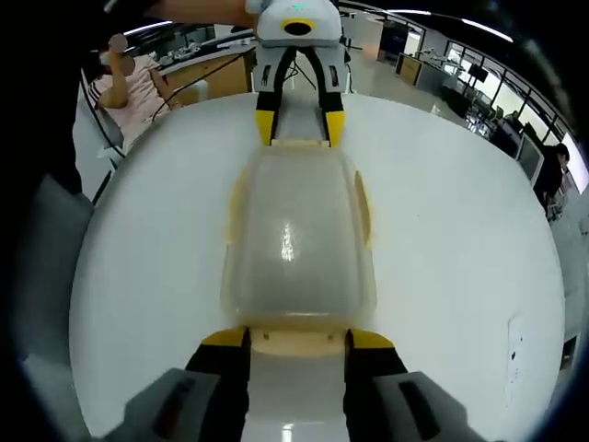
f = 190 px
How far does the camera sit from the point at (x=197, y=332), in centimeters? 11.9
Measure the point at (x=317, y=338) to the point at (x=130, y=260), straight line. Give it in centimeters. 19.0
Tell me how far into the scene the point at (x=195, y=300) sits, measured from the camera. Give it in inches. 5.2
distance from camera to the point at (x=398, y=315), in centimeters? 12.7
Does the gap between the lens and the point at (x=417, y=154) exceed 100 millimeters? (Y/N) Y.
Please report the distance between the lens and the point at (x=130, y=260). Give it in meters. 0.143
